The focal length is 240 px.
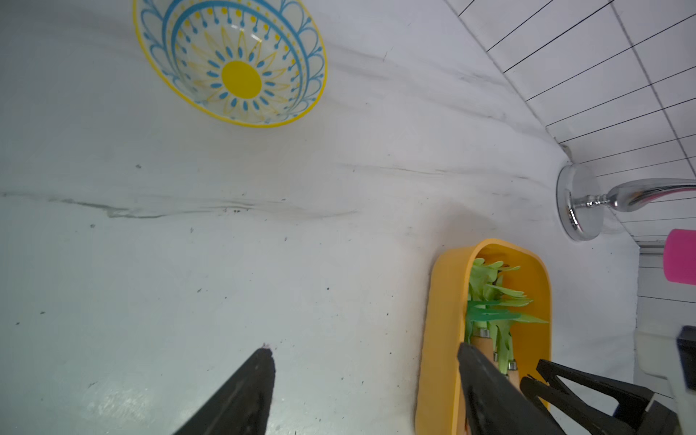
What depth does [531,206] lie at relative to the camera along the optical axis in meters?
0.444

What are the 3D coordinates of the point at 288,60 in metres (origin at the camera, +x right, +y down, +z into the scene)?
(-0.063, -0.135, 0.224)

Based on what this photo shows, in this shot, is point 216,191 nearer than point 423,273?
Yes

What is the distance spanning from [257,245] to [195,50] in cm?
15.8

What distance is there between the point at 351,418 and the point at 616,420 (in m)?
0.222

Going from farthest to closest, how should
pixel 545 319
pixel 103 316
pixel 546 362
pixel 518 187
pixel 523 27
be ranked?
pixel 518 187 > pixel 523 27 > pixel 545 319 > pixel 546 362 > pixel 103 316

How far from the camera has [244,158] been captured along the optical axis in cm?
21.8

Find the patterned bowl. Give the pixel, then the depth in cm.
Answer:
[229,64], 21.3 cm

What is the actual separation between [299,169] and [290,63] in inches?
3.54

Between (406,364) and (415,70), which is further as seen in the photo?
(415,70)

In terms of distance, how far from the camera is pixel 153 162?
185 millimetres

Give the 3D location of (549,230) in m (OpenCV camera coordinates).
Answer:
(0.369, 0.023, 0.467)

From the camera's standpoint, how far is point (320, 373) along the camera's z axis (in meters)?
0.235

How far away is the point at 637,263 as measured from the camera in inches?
27.30

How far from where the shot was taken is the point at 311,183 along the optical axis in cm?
24.7

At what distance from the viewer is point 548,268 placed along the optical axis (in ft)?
1.481

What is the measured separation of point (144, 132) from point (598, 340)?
2.716 ft

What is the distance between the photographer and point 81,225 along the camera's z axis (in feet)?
0.538
